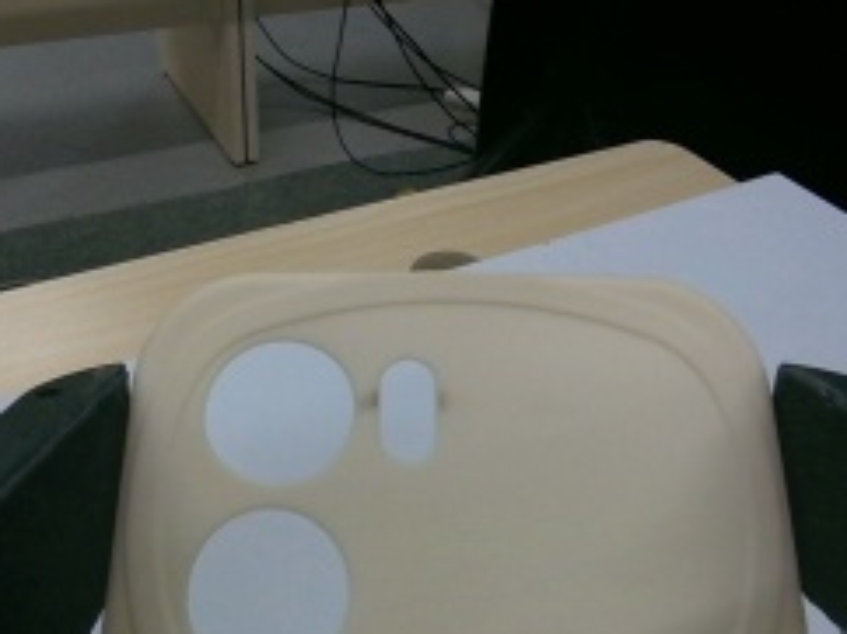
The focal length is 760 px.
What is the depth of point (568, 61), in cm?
130.6
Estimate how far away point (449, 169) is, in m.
1.75
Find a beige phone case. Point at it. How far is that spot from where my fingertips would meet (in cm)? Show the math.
Where the fingertips would meet: at (449, 400), depth ~ 11.4 cm
Beige phone case: at (453, 569), depth ~ 8.6 cm
Forward = object depth - fingertip depth = 8.6 - 11.4 = -2.8 cm
Right of the fingertips ~ -0.2 cm
Down from the fingertips ~ 1.7 cm
Total distance = sqrt(forward**2 + right**2 + down**2) = sqrt((-2.8)**2 + (-0.2)**2 + 1.7**2) = 3.3 cm
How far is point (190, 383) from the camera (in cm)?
9.2
